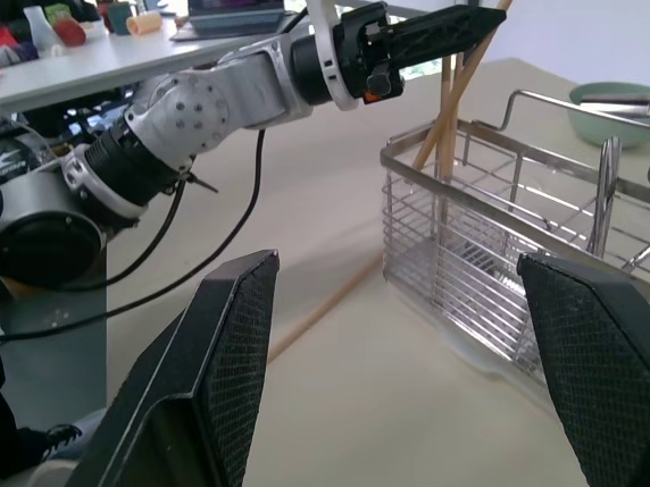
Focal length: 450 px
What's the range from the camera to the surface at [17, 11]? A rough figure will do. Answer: About 135 cm.
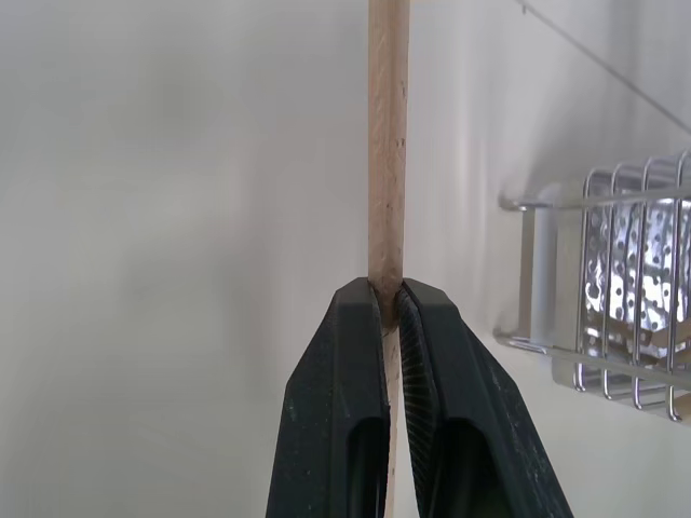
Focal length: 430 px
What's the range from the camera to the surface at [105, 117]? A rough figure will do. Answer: About 11 cm.
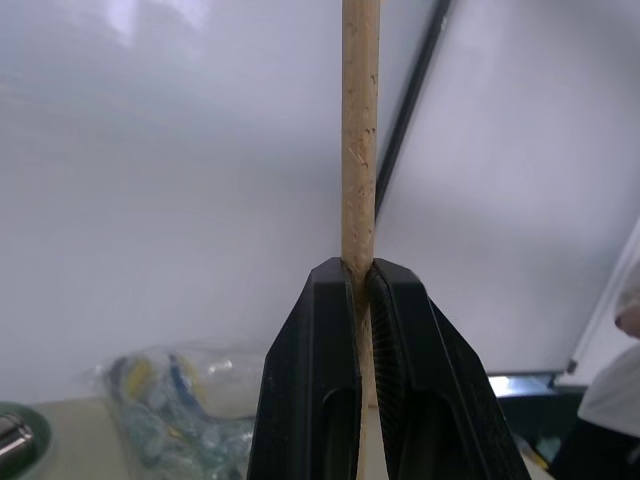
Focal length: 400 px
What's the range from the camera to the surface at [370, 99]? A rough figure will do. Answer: About 9 cm.
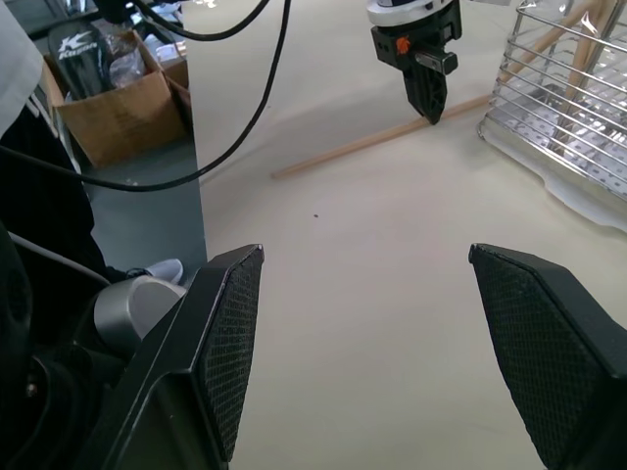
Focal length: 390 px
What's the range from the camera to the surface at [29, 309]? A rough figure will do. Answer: About 27 cm.
